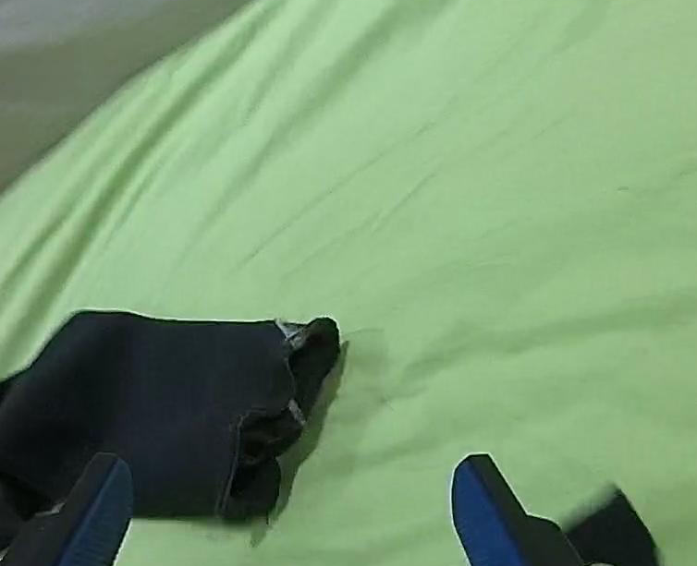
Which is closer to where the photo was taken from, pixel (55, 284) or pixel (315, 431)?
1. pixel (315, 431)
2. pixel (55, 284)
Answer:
1
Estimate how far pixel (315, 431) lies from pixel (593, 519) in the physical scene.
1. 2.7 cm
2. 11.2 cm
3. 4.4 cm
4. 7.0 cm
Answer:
2
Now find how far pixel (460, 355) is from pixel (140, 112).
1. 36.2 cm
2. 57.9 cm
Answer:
1
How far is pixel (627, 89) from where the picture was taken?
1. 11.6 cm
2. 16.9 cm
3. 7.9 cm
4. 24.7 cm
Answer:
4
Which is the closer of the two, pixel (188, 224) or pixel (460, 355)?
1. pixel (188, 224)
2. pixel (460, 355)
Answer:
2
